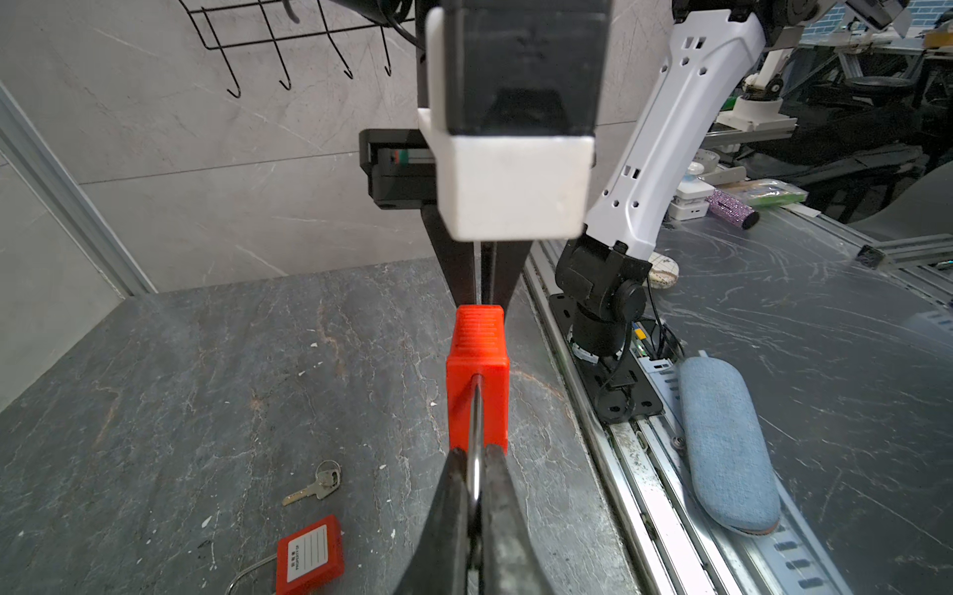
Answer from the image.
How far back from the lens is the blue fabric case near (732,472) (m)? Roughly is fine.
Measured from the camera, the blue fabric case near (732,472) is 0.28m away.

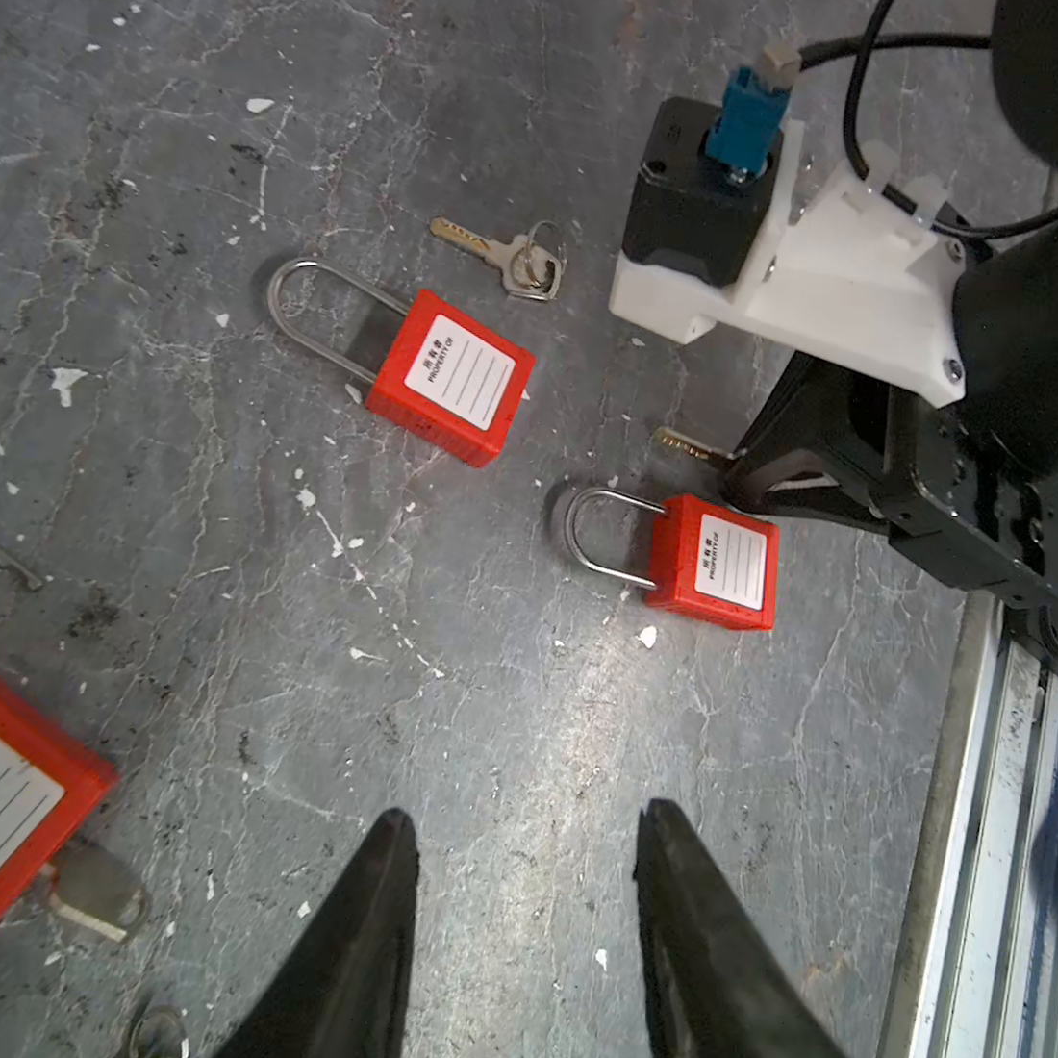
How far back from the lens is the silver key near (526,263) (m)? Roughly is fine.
Measured from the camera, the silver key near (526,263) is 0.25m away.

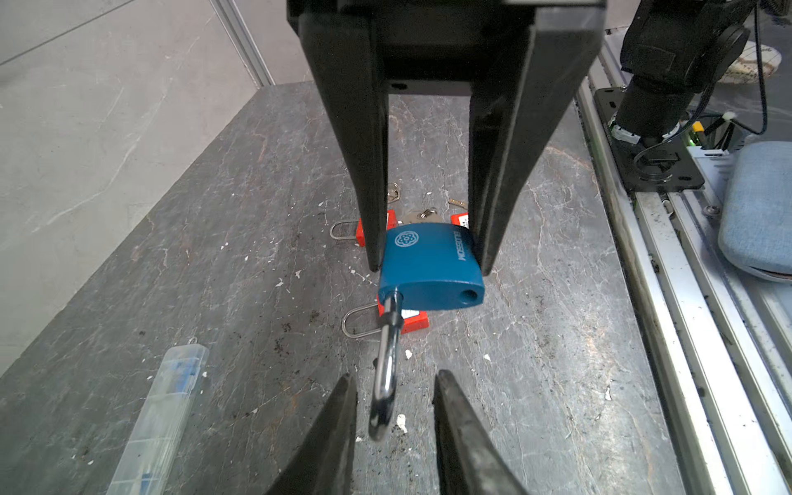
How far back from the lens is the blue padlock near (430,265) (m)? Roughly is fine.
Measured from the camera, the blue padlock near (430,265) is 0.10m away.

